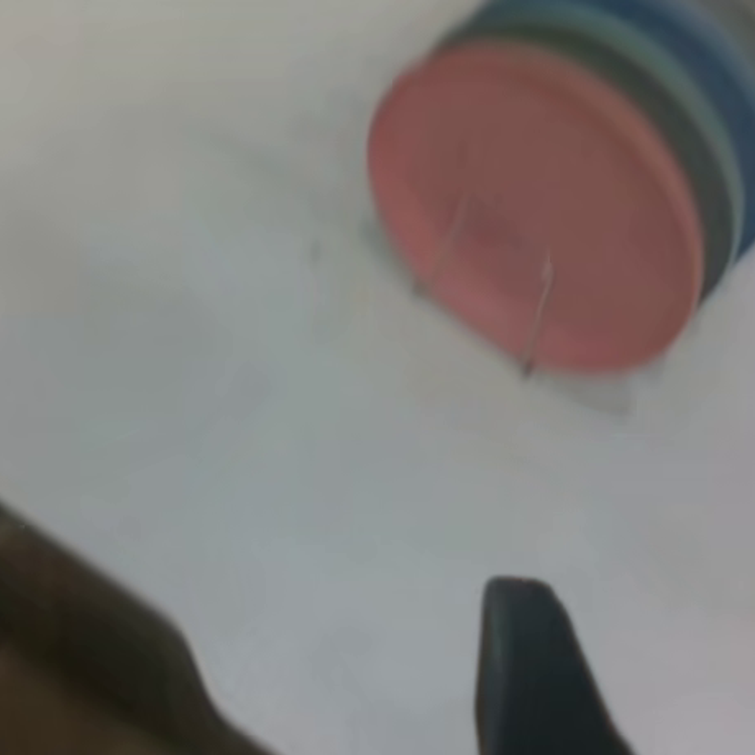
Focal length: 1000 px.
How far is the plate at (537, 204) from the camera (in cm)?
50.5
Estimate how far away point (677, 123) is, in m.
0.436
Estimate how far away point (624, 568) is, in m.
0.547
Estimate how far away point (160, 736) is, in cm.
139.2
